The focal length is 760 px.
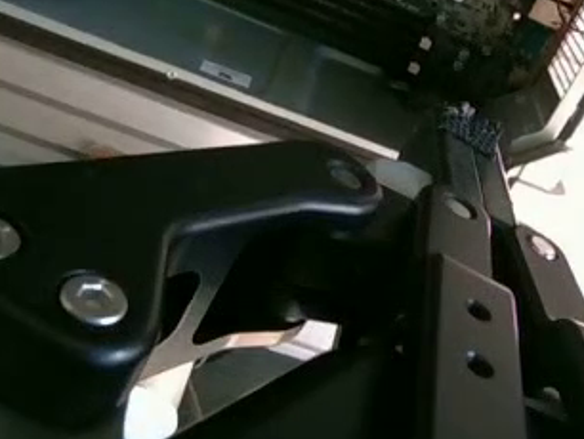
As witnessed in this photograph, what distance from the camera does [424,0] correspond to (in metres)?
0.526

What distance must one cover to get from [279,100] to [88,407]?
1.270ft

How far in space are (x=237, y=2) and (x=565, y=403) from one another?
0.493m

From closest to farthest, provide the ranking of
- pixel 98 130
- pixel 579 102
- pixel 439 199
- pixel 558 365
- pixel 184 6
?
pixel 558 365 < pixel 439 199 < pixel 579 102 < pixel 184 6 < pixel 98 130

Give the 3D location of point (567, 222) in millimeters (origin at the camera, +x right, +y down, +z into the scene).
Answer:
(237, 2, 627)

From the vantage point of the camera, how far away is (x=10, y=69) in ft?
2.051

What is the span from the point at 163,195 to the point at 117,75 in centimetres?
34.8

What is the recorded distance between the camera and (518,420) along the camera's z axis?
0.077 metres

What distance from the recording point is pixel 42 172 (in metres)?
0.090

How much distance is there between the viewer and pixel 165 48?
45.4cm

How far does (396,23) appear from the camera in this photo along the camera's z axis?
21.12 inches

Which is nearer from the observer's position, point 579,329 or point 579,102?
point 579,329

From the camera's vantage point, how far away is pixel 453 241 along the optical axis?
0.111 metres

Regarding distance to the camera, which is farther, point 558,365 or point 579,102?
point 579,102

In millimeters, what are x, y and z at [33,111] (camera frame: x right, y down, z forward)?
(-208, -88, 643)

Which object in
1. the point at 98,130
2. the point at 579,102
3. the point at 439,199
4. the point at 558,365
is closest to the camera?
the point at 558,365

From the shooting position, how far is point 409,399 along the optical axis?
7.9 centimetres

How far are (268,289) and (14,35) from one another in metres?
0.359

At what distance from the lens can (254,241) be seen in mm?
106

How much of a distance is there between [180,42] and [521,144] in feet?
0.712

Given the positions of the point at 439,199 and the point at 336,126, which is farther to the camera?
the point at 336,126

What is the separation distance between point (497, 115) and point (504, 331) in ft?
1.369

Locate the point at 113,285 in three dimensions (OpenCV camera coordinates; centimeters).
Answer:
(-1.8, 0.7, 8.0)
